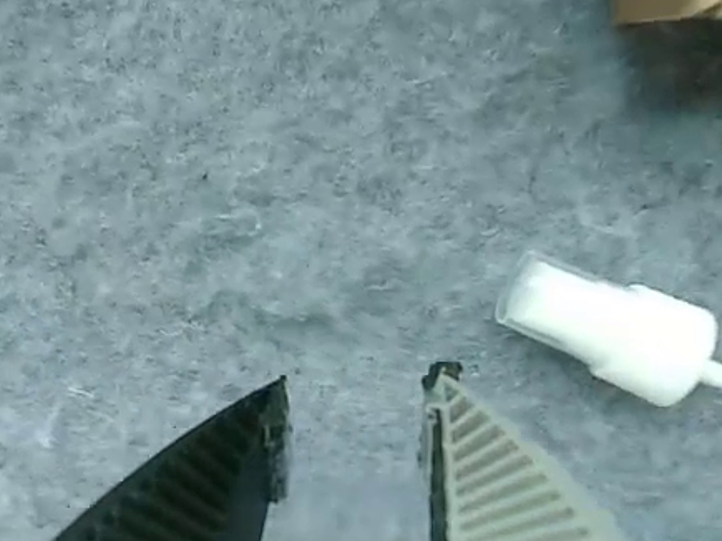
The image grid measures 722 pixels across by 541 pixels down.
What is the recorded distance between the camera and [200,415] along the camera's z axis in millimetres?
187

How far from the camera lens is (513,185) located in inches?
6.72

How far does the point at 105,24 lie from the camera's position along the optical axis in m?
0.161

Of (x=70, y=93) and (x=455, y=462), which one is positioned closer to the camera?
(x=455, y=462)

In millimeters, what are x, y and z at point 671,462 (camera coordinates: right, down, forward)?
(77, 48, 190)

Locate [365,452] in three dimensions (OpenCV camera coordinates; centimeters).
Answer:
(0.1, 4.6, 19.0)

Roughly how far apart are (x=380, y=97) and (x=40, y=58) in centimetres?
7.6

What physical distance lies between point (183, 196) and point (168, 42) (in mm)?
34

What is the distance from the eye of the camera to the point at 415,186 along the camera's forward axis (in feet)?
0.561

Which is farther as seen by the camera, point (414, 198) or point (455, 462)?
point (414, 198)

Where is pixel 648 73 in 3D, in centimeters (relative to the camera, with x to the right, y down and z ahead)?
(6.0, -4.1, 16.3)

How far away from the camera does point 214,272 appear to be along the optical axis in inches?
6.95

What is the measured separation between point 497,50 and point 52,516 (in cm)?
16.3

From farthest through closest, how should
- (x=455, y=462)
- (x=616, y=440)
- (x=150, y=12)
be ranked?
1. (x=616, y=440)
2. (x=150, y=12)
3. (x=455, y=462)

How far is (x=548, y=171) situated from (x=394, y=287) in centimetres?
4.3

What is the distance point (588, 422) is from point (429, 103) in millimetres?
87

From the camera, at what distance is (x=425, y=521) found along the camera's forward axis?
19.6cm

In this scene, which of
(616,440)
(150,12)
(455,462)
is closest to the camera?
(455,462)

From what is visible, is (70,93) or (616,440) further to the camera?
(616,440)

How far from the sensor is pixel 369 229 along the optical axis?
17.3cm

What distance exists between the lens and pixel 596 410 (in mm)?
186

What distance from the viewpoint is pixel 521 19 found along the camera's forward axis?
0.161 metres

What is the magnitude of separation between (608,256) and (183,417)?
0.110m
